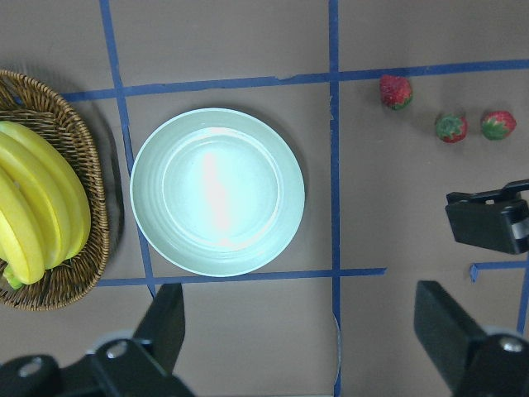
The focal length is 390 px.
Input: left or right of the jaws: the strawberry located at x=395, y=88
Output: Right
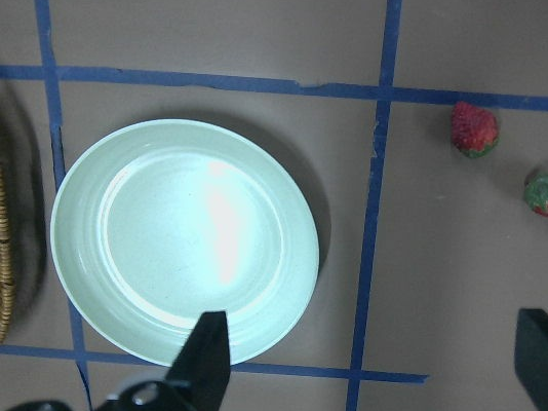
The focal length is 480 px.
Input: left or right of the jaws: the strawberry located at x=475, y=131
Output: Right
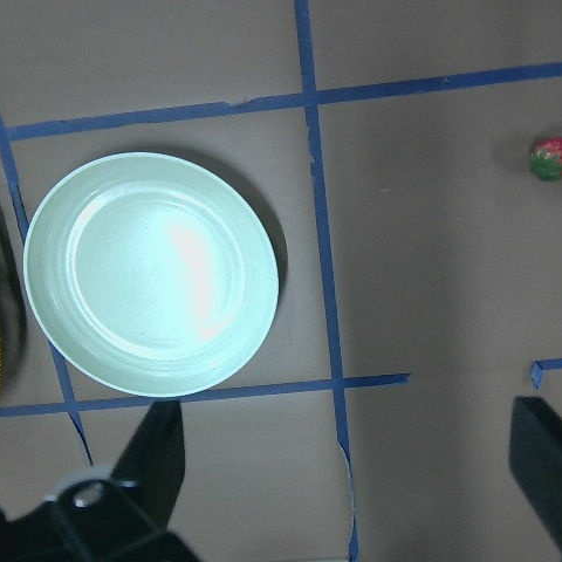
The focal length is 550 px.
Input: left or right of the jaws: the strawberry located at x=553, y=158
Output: Right
